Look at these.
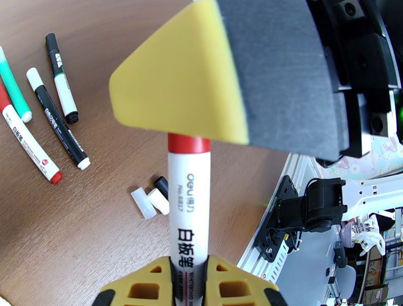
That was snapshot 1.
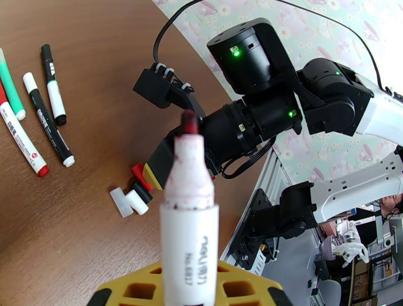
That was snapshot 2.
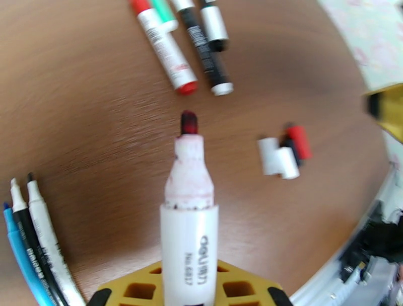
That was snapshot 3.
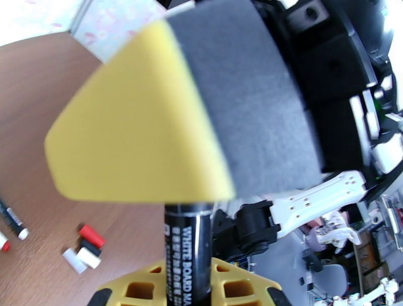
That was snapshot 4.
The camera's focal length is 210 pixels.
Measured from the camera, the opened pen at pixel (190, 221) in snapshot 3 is 4.5 centimeters away.
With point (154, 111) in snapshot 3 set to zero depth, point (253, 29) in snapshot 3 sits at 5.7 centimeters.
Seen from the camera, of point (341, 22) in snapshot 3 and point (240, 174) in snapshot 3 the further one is point (341, 22) in snapshot 3.
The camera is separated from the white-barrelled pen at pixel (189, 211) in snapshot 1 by 7.5 centimeters.
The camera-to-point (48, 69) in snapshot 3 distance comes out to 15.3 centimeters.
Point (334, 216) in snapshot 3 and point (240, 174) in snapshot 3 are 17.2 centimeters apart.
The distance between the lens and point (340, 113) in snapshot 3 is 27.1 centimeters.
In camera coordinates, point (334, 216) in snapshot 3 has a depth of 23.5 centimeters.
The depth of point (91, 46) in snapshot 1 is 24.9 centimeters.
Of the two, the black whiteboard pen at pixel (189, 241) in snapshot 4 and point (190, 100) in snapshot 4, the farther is the black whiteboard pen at pixel (189, 241) in snapshot 4.
